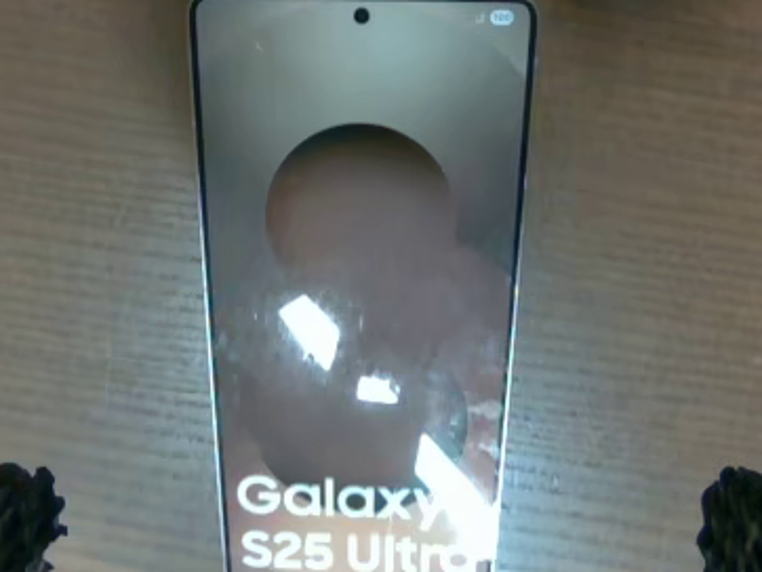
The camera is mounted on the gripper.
1. find the forward offset of the phone at column 363, row 87 from the fingertips along the gripper's pointing direction
In cm, please.
Approx. 8.7 cm
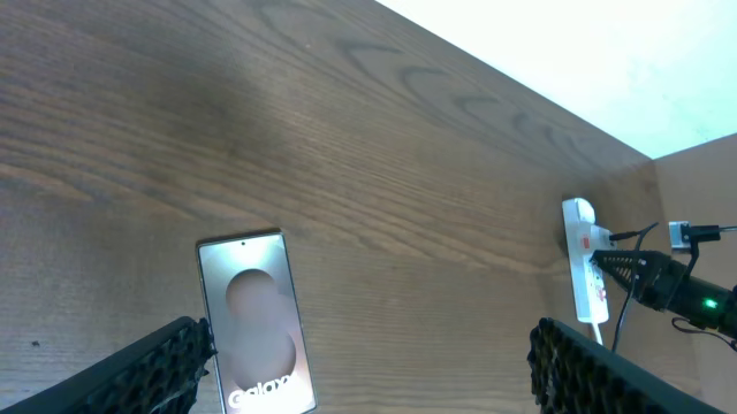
2. find the forward offset of the phone at column 261, row 367 from the fingertips along the gripper's pointing direction
In cm, please.
Approx. 15.6 cm
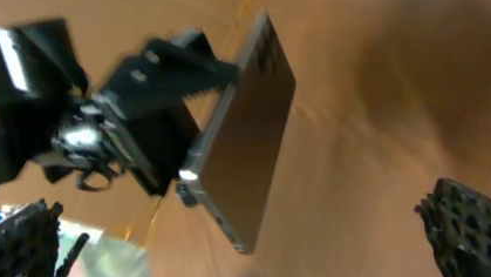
3. find the forward offset of the phone at column 233, row 155 from the fingertips along the gripper's pointing direction
In cm, please.
Approx. 10.8 cm
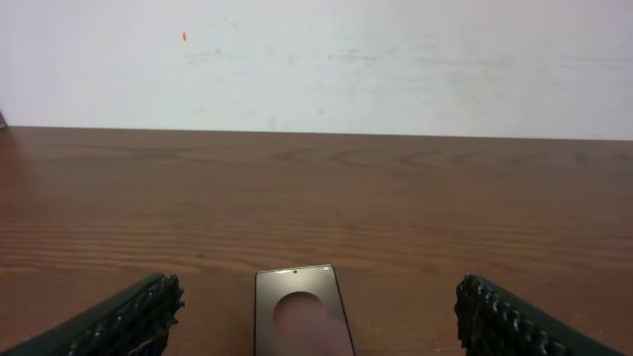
4. find the forward offset of the phone at column 302, row 327 from the fingertips along the gripper's pointing direction
In cm, please.
Approx. 11.2 cm
